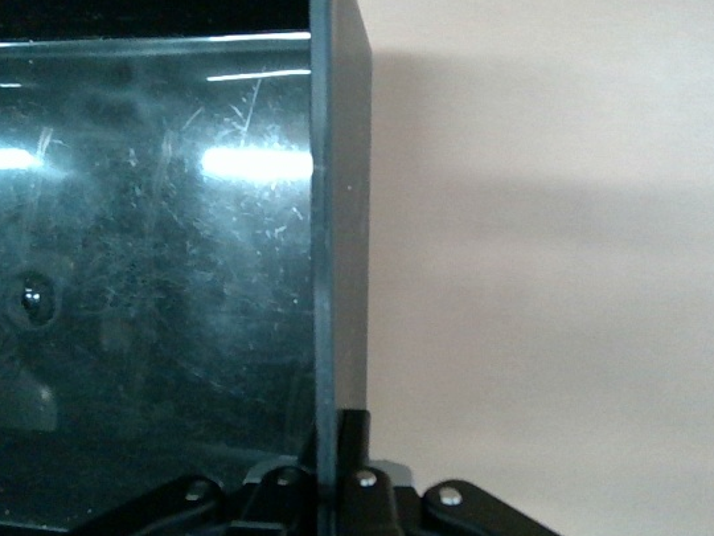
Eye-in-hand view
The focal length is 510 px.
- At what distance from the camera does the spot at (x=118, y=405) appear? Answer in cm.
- approx. 25.8 cm
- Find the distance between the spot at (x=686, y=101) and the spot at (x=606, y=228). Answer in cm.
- approx. 7.4 cm
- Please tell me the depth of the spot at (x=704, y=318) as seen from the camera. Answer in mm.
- approx. 278 mm
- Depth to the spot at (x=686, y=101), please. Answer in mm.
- approx. 248 mm
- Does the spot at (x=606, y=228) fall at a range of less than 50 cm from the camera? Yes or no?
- yes
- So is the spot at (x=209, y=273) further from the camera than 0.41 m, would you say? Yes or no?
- no
